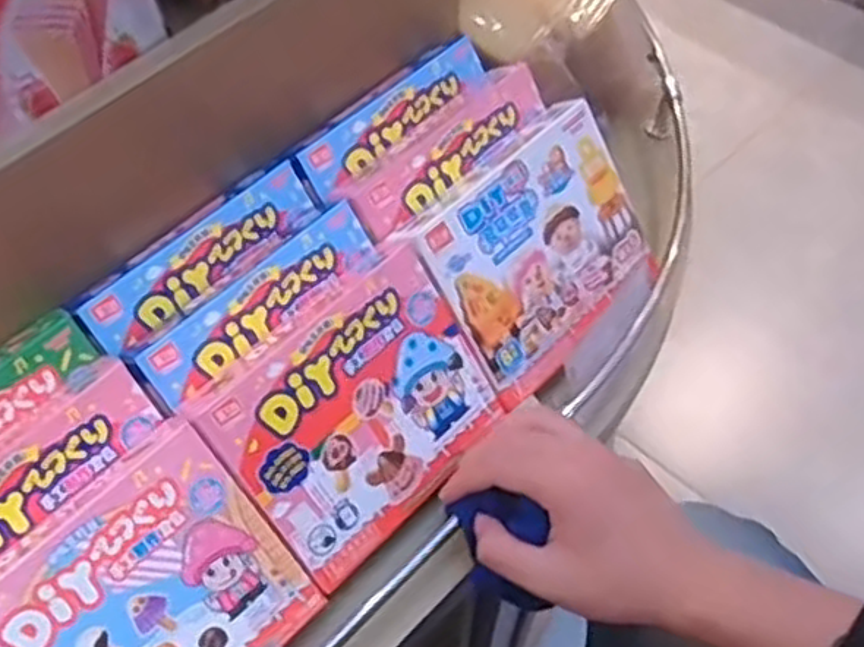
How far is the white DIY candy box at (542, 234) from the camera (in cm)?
55.0
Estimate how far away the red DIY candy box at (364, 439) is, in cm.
49.9
